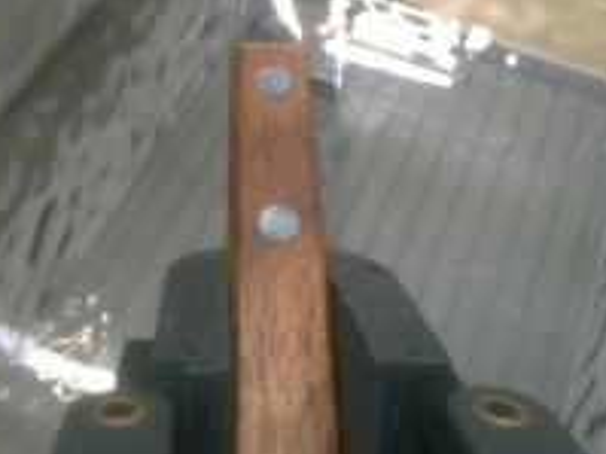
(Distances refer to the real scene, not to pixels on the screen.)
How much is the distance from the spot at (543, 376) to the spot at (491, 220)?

Roughly 5.4cm.

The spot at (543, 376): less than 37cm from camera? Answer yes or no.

Yes.

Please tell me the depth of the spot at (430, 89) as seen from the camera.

Roughly 25.9cm.

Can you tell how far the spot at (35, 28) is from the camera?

Roughly 18.8cm.

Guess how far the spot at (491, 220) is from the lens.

Roughly 23.0cm.

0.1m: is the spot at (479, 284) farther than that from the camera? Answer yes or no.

Yes.

